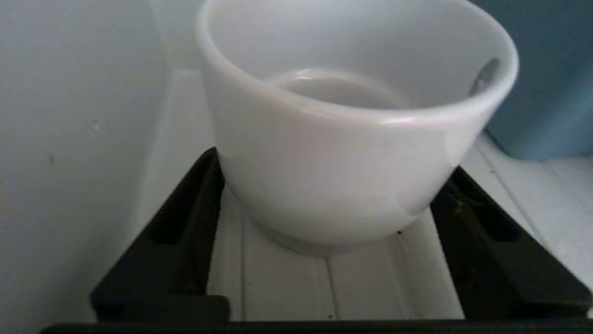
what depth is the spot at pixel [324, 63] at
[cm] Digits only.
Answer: 12.6
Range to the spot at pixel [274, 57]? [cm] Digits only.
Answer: 11.8
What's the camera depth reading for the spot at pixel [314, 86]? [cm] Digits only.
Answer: 12.9
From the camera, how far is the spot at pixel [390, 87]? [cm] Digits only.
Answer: 12.2
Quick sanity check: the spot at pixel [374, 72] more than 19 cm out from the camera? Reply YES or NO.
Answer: NO
